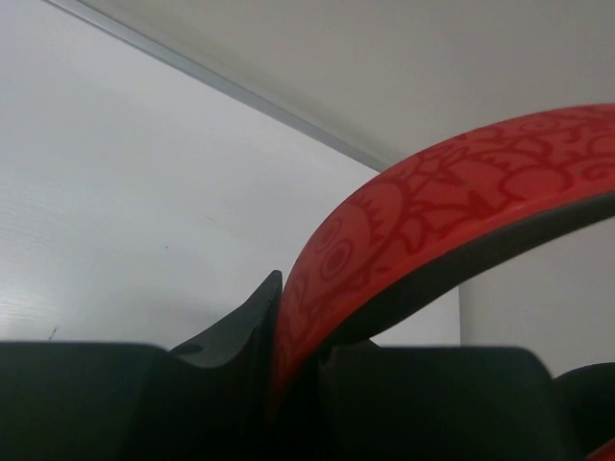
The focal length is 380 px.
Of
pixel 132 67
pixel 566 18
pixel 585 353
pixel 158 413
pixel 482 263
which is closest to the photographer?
pixel 158 413

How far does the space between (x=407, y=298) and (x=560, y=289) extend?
83.9 centimetres

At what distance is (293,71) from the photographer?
595 millimetres

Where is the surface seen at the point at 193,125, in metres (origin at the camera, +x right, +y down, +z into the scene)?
(-0.171, -0.163, 0.565)

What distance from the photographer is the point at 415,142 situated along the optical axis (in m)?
0.744

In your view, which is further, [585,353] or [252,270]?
[585,353]

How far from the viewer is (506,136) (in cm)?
6.5

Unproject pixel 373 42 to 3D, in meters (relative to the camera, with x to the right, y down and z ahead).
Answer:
(0.092, -0.266, 0.522)

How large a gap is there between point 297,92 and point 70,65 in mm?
332

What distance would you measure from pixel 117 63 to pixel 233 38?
0.165 m

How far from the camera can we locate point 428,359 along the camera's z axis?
0.034m

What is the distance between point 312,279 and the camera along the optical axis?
0.262 feet

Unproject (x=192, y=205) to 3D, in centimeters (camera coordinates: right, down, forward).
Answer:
(-16.3, -4.1, 53.7)

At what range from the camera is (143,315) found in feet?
1.532

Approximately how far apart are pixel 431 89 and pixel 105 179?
1.630ft

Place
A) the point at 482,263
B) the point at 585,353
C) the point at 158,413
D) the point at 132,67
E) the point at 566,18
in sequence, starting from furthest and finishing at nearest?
the point at 585,353 > the point at 132,67 > the point at 566,18 > the point at 482,263 > the point at 158,413

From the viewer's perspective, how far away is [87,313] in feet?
1.414

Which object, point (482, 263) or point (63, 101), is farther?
point (63, 101)

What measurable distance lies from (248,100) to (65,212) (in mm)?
339

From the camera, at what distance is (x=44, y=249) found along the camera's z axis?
0.418 meters

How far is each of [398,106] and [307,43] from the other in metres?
0.196

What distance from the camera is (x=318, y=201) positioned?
0.685 meters

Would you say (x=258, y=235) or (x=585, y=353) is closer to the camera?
(x=258, y=235)
